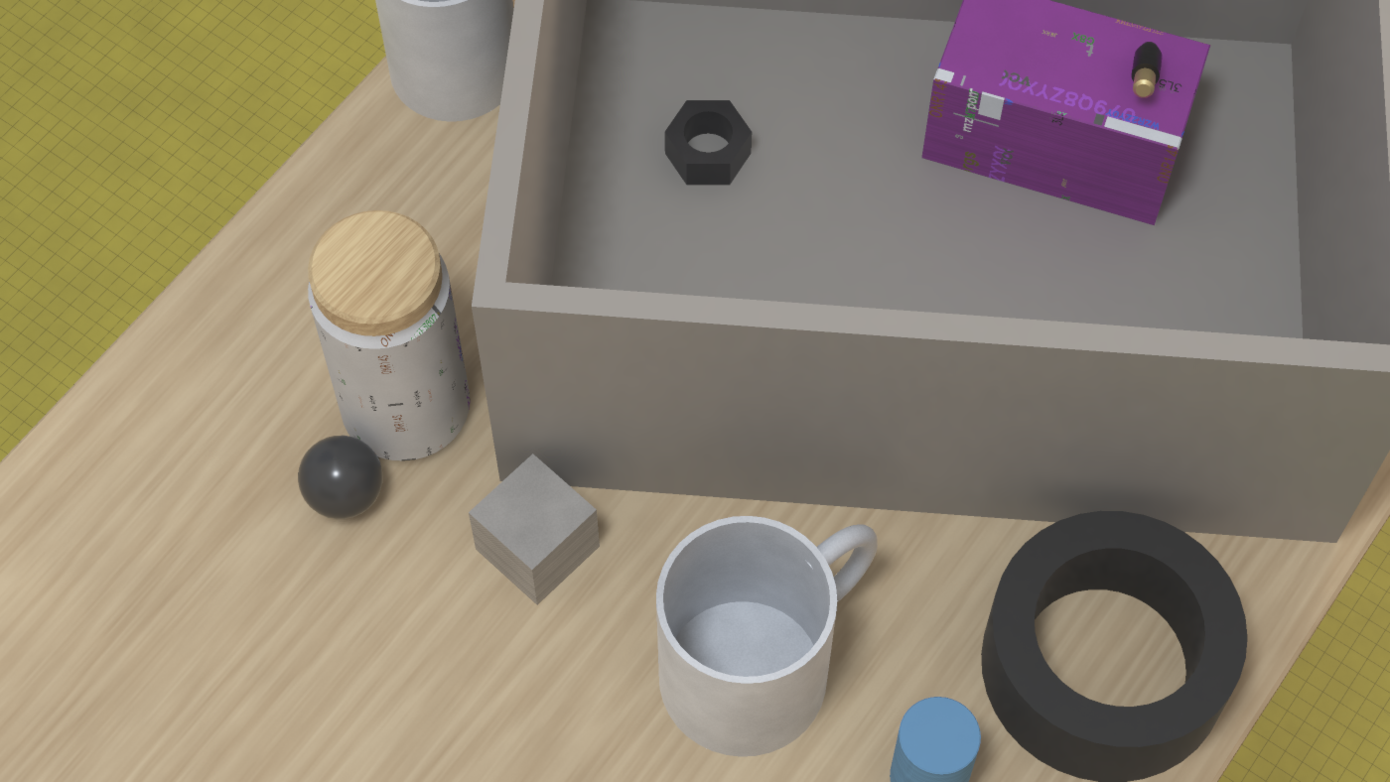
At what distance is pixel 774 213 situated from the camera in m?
1.238

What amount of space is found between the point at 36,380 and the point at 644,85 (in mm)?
1146

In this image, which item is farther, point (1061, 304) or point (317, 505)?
point (1061, 304)

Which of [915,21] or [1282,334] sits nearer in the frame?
[1282,334]

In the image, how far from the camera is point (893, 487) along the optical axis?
1142 mm

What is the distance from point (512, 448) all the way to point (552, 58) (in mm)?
185

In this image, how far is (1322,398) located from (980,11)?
0.290m

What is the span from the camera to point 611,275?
4.005ft

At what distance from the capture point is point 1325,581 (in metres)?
1.147

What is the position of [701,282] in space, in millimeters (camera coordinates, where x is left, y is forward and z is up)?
(-3, 1219, 54)

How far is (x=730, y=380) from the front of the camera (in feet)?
3.478

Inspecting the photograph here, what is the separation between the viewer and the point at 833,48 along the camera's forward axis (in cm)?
128.5

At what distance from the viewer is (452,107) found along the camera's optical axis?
49.45 inches

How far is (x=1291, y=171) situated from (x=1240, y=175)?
2.6 centimetres

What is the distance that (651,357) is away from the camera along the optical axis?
41.24 inches

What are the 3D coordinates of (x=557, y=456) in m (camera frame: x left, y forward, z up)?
(0.065, 1.142, -0.031)
